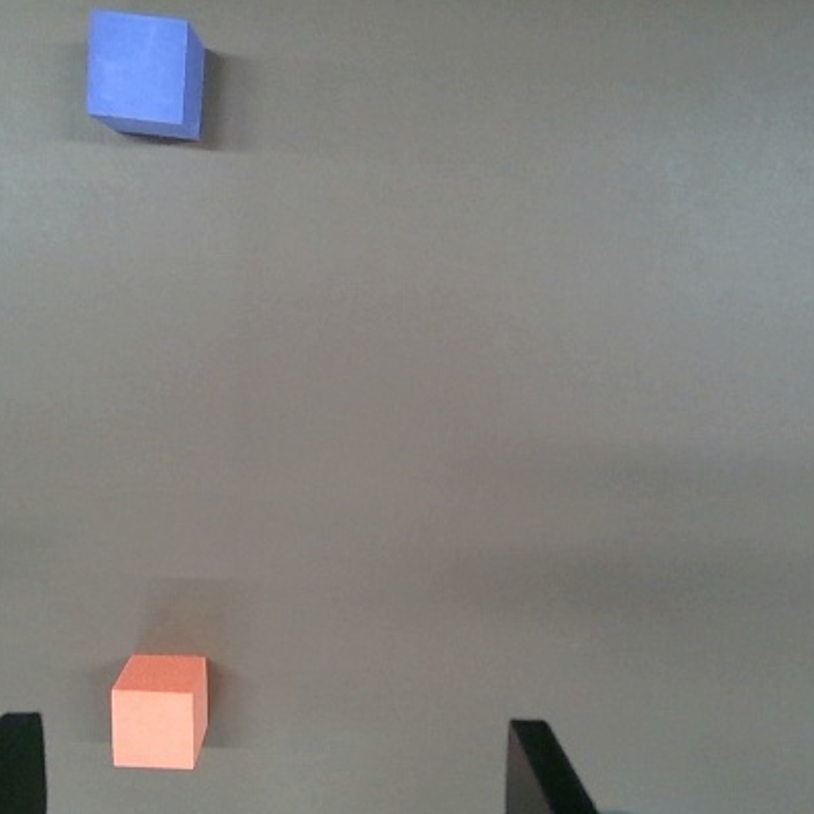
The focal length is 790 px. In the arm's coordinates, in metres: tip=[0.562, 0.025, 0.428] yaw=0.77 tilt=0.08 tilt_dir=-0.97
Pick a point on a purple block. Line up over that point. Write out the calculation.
Purple block: at (145, 74)
Where the gripper would land: (321, 415)
Error right in the image ≈ -0.103 m
Error up in the image ≈ 0.224 m
Image right, in the arm's axes = (cos(yaw), sin(yaw)) = (cos(0.77), sin(0.77)) = (0.718, 0.696)
Image up, in the arm's axes = (-sin(yaw), cos(yaw)) = (-0.696, 0.718)
Move = error right × image right + error up × image up = -0.103 × (0.718, 0.696) + 0.224 × (-0.696, 0.718) = (-0.230, 0.089) m
Goal = tip + move = (0.562, 0.025) + (-0.230, 0.089) = (0.332, 0.114) m
Distance to move = √((-0.230)² + 0.089²) = 0.247 m
Lined up already (within 0.02 m)? 0.247 ≥ 0.02, so no
